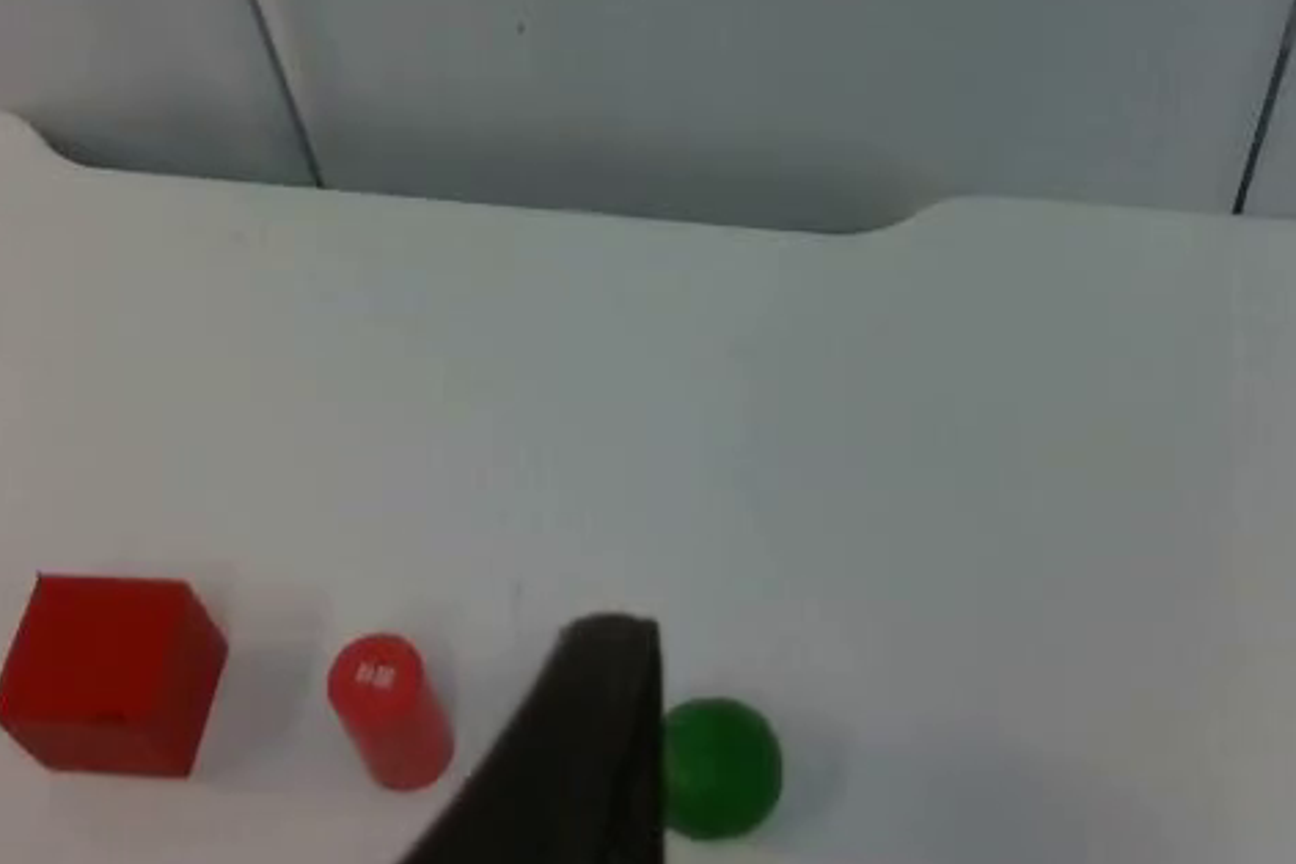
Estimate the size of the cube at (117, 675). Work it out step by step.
Physical size ≈ 6.8 cm
Edges: (0, 669), (217, 681)
Apparent size = √((217 − 0)² + (681 − 669)²) = 217 px
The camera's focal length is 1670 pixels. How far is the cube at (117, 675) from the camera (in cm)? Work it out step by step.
Depth = focal length × physical size / apparent size = 1670 × 6.8 / 217 = 52.3 cm
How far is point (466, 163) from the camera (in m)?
0.74
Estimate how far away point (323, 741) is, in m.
0.56
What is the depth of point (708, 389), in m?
0.65
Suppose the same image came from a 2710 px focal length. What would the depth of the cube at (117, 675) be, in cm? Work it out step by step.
Depth = focal length × physical size / apparent size = 2710 × 6.8 / 217 = 84.9 cm
